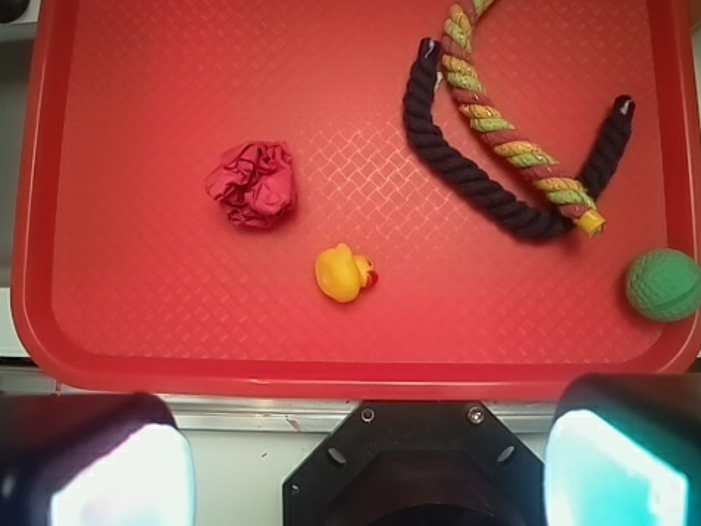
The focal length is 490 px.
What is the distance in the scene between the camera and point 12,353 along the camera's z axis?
0.303m

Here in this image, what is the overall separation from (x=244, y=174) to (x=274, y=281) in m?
0.065

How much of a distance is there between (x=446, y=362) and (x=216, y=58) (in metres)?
0.232

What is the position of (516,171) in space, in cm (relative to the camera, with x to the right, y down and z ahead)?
(9.8, -5.4, 28.5)

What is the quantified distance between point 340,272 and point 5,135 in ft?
0.814

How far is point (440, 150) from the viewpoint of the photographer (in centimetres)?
28.1

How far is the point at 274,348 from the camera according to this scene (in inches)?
11.24

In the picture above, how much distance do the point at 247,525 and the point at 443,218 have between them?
217 mm

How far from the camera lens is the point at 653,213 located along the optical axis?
28.2 cm

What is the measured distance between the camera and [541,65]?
0.288 metres

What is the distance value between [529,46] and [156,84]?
233mm

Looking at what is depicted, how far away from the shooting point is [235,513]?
0.946 feet

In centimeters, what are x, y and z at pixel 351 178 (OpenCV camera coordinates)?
(0.1, -5.0, 29.0)

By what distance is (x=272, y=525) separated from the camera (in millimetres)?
286

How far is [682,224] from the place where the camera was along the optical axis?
10.71 inches

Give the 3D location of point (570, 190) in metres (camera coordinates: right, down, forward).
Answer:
(0.121, -0.040, 0.262)

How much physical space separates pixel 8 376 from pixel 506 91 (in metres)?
0.363

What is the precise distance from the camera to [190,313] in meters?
0.288
